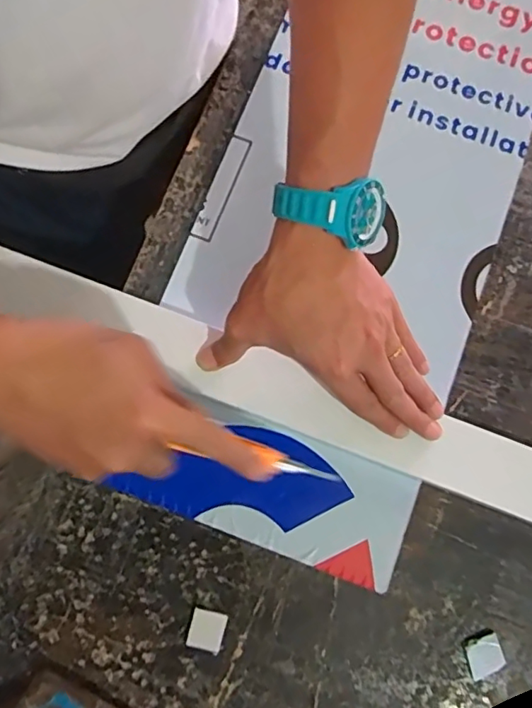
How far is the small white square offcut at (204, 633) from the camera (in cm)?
41.1
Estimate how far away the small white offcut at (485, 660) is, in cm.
41.0
